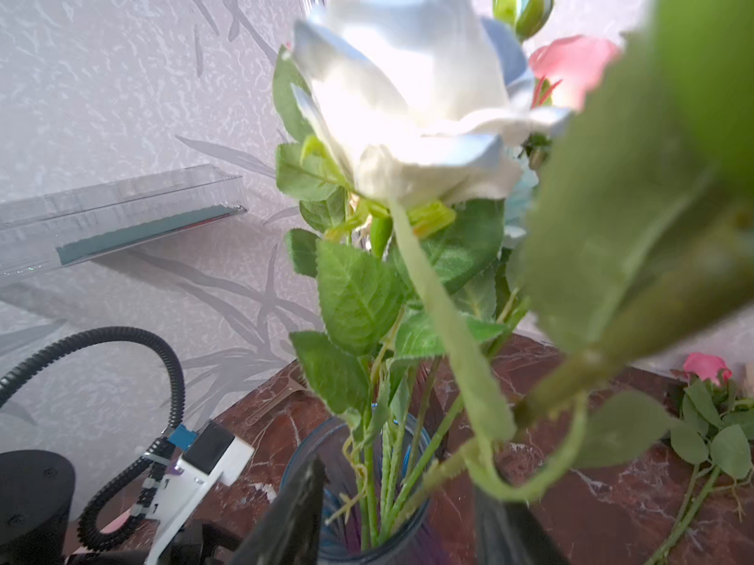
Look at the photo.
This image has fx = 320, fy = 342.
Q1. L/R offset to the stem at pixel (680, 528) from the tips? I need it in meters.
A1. 0.291 right

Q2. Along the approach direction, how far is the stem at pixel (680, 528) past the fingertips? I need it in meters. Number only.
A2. 0.117

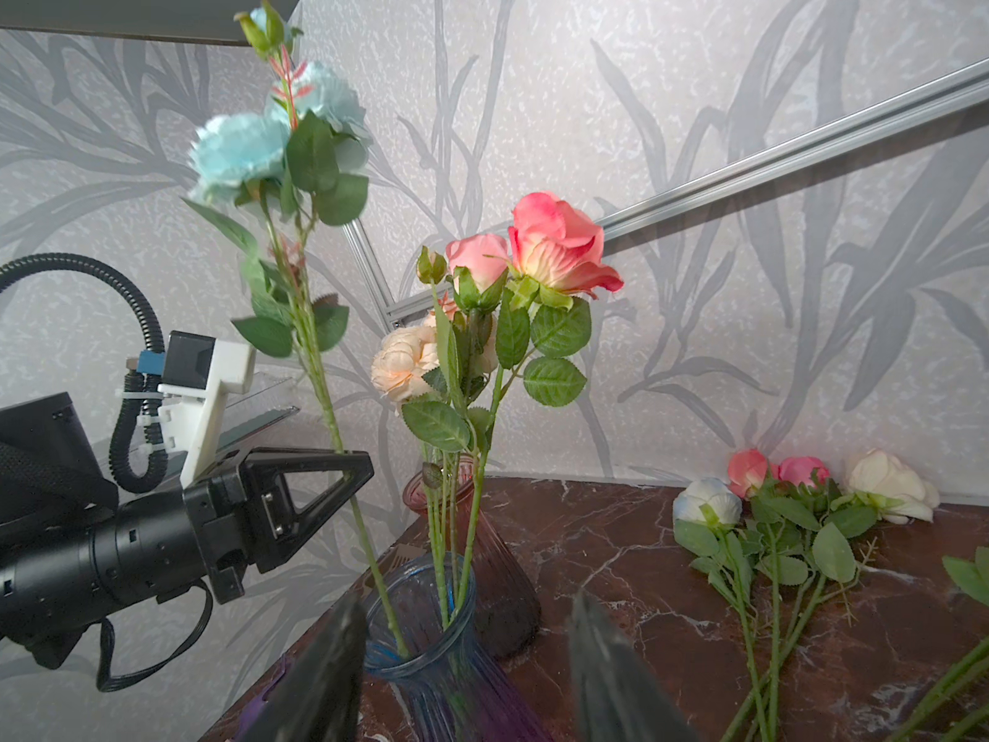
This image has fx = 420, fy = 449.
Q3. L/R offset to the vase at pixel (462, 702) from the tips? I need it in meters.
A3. 0.003 right

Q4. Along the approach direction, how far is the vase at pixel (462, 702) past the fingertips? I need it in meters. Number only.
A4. 0.107

